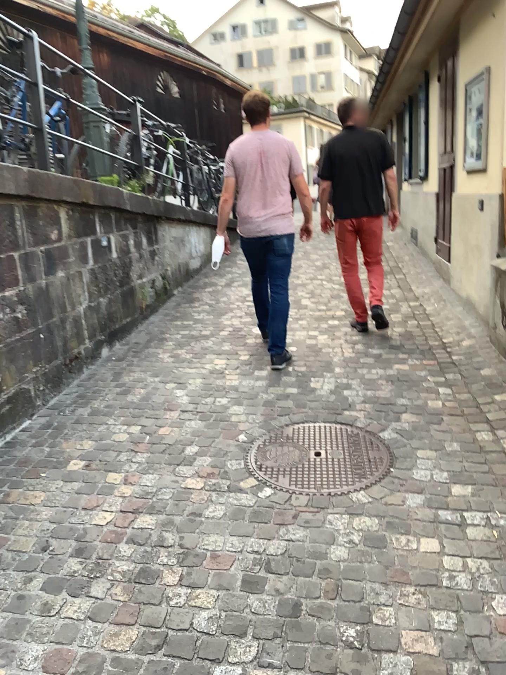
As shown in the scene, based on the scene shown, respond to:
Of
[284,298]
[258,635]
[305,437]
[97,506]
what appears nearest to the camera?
[258,635]

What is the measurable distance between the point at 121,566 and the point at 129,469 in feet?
2.35

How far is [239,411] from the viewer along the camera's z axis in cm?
338

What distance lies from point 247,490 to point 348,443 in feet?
2.13

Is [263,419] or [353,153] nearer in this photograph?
[263,419]

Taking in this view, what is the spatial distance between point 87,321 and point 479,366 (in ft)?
9.26

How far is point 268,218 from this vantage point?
12.6ft

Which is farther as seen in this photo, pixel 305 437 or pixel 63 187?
pixel 63 187

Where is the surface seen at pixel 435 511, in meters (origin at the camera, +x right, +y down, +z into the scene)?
(0.75, 0.73, 2.33)

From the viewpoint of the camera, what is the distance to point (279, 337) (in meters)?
4.11

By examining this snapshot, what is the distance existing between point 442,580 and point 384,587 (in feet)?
0.69

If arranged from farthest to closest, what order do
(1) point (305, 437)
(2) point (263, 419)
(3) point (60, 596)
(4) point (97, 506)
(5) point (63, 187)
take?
(5) point (63, 187)
(2) point (263, 419)
(1) point (305, 437)
(4) point (97, 506)
(3) point (60, 596)

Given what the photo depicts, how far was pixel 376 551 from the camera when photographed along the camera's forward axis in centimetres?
213

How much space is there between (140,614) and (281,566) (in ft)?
1.73

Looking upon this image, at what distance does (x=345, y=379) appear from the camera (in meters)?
3.74

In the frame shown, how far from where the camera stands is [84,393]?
3.77 meters

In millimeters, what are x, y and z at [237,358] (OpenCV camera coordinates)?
(-127, 174, 4250)

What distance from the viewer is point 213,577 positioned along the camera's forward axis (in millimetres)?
2049

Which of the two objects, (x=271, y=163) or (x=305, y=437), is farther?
(x=271, y=163)

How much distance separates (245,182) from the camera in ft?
12.5

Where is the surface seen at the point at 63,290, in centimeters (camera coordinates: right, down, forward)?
(-131, -31, 386)

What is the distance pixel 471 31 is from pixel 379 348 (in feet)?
8.77

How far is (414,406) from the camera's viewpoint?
3.29 meters
